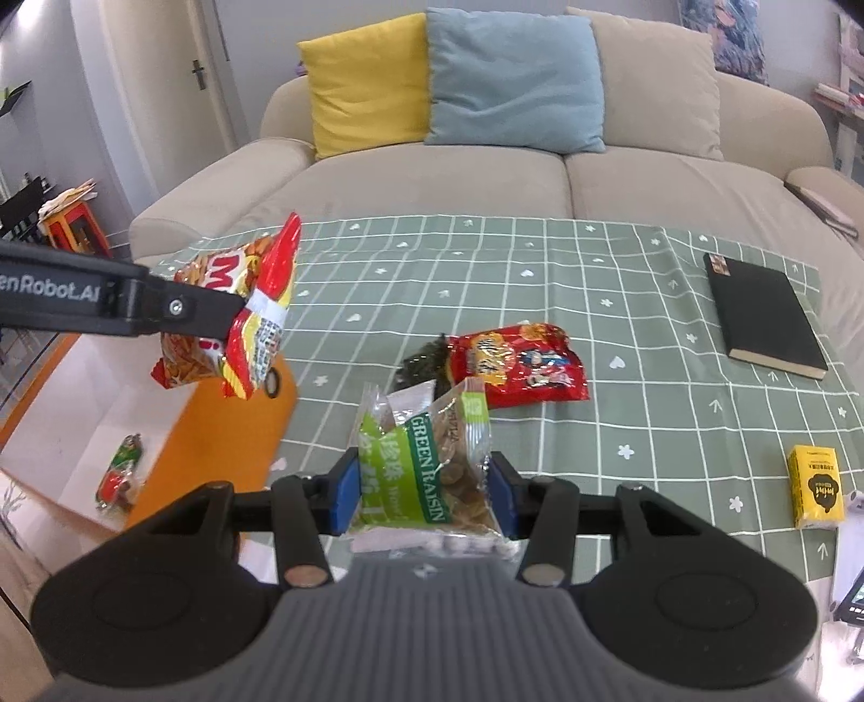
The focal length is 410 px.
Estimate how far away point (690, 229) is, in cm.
51.9
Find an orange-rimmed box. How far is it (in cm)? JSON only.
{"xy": [162, 422], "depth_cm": 37.9}
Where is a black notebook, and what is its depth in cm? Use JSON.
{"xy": [766, 319], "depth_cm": 34.8}
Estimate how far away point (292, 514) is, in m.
0.076
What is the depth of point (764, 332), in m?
0.334
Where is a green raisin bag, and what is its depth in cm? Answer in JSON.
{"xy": [432, 465], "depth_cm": 13.6}
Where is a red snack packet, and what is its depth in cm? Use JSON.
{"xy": [518, 364], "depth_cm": 33.9}
